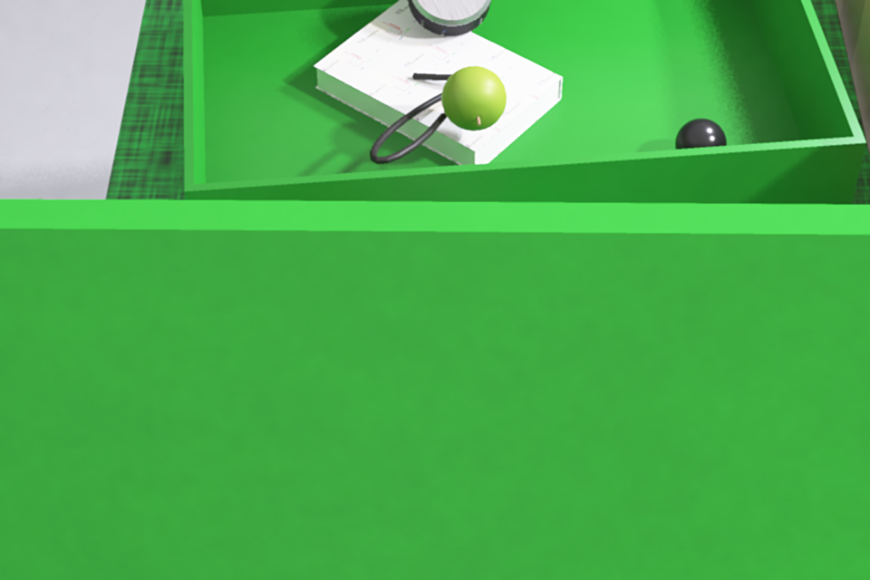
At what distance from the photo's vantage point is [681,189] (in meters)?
1.610

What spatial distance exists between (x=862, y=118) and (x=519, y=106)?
0.361 metres

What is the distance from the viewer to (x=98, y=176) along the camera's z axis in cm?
276.2

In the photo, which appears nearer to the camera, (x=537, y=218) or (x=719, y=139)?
(x=537, y=218)

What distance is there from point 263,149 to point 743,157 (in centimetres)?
47.4

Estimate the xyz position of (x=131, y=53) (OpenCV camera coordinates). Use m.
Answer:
(-0.499, -0.389, 2.963)

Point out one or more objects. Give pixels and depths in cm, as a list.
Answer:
- book [393, 92]: 177.4 cm

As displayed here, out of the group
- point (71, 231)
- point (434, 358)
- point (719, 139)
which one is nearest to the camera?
point (71, 231)

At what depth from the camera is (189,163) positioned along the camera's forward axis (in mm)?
1576

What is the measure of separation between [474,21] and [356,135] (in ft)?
0.559

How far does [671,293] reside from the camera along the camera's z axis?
2.878ft

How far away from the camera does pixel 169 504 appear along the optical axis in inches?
39.74

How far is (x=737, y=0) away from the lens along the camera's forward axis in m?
1.919

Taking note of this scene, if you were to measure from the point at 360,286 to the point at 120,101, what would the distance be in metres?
2.081

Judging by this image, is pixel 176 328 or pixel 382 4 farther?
pixel 382 4

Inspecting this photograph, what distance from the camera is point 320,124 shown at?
5.859 ft

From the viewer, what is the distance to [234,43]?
1.873 meters

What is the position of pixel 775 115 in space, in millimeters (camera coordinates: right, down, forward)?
(339, -174, 1792)
